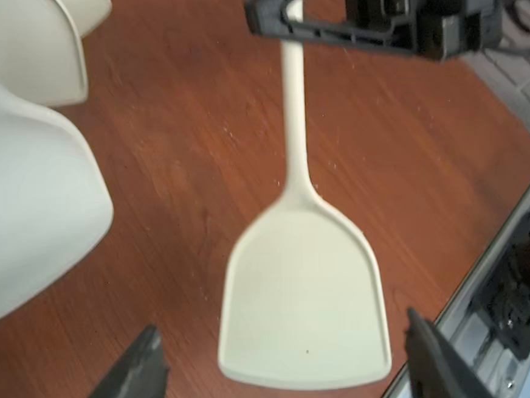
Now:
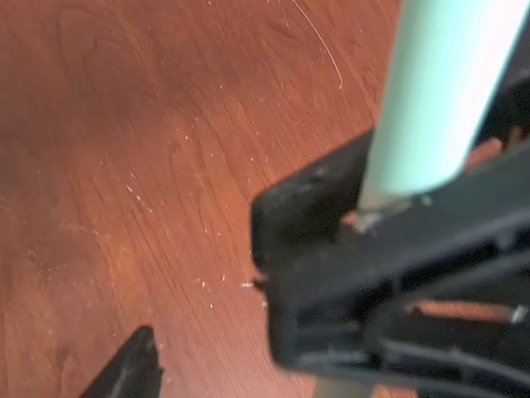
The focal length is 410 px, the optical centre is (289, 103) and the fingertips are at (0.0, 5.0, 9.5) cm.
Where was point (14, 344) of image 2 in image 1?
[179, 206]
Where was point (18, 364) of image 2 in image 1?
[183, 216]
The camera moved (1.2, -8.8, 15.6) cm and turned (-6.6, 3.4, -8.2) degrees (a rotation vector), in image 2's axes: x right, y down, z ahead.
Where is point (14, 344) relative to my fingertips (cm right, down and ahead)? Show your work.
In image 1: (179, 206)
Lens distortion: small
With the camera's turn undone = (179, 206) rotated by (6.6, -3.4, 8.2) degrees = (145, 140)
Disparity in y = 140 - 344 = -204 px
Pixels from centre = 140 - 103 = 37 px
Depth = (focal length * move down - pixels from centre * move ahead) / disparity = (410 * (-8.8) - 37 * 15.6) / (-204) = (-3608 - 577.2) / (-204) = -4185.2 / (-204) = 20.5 cm
Right of the camera: about -13.8 cm
Down from the camera: about 11.3 cm
Offset = (right, down, depth) - fingertips = (-13.8, 11.3, 20.5) - (0.0, 5.0, 9.5) = (-13.8, 6.3, 11.0) cm
Between the fingers? no
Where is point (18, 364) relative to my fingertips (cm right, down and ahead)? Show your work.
In image 1: (183, 216)
Lens distortion: small
With the camera's turn undone = (183, 216) rotated by (6.6, -3.4, 8.2) degrees = (148, 150)
Disparity in y = 150 - 364 = -214 px
Pixels from centre = 150 - 103 = 47 px
Depth = (focal length * move down - pixels from centre * move ahead) / disparity = (410 * (-8.8) - 47 * 15.6) / (-214) = (-3608 - 733.2) / (-214) = -4341.2 / (-214) = 20.3 cm
Right of the camera: about -13.5 cm
Down from the camera: about 12.1 cm
Offset = (right, down, depth) - fingertips = (-13.5, 12.1, 20.3) - (0.0, 5.0, 9.5) = (-13.5, 7.1, 10.8) cm
Between the fingers? no
